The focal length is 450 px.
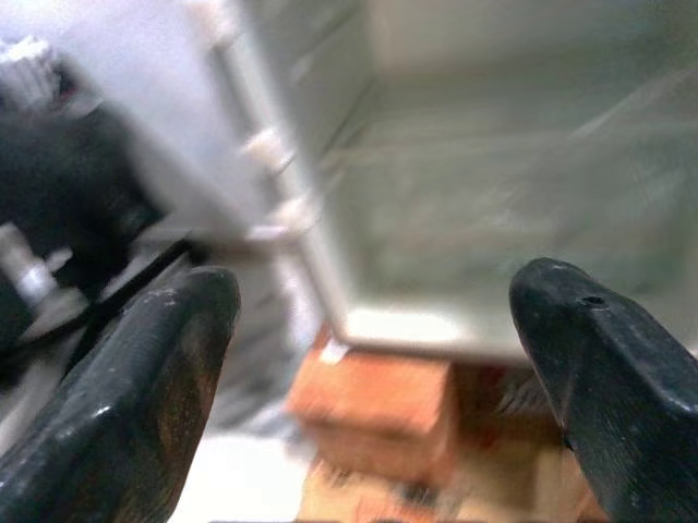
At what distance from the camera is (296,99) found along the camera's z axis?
0.464m

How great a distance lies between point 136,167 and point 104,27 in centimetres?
29.3

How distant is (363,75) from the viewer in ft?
2.061

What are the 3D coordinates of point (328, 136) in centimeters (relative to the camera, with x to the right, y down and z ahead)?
(-2.5, -15.1, 53.5)

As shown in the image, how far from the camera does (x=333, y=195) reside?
54.0cm

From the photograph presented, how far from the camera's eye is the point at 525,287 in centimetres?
9.3

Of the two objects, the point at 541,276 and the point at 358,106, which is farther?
the point at 358,106

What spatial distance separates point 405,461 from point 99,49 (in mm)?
985

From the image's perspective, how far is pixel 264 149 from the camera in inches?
17.14

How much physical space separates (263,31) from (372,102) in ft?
0.835

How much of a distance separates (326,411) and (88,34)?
89.0 cm

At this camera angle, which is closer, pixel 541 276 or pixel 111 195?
pixel 541 276

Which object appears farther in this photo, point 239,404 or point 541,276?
point 239,404

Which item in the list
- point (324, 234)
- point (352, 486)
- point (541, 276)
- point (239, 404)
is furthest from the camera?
point (239, 404)

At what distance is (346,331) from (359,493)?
0.271 meters

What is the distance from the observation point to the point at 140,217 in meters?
0.821

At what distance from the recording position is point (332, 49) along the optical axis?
0.532 metres

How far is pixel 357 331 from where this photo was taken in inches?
23.85

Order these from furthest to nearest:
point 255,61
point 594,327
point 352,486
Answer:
point 352,486
point 255,61
point 594,327

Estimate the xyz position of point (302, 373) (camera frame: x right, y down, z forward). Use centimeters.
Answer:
(-6.8, 16.0, 63.7)

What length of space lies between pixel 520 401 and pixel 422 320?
0.266 metres

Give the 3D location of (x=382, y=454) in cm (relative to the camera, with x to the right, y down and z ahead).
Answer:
(4.6, 27.3, 62.5)

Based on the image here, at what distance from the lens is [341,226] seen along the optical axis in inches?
22.15
